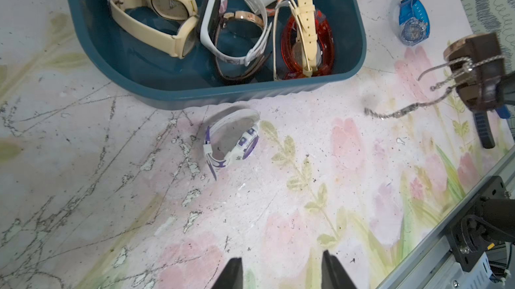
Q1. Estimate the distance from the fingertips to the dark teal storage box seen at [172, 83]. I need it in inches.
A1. approx 7.3 inches

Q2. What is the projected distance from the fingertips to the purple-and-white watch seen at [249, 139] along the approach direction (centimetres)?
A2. The purple-and-white watch seen at [249, 139]: 11.9 centimetres.

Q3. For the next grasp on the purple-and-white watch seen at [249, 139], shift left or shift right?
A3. Pretty sure it's left.

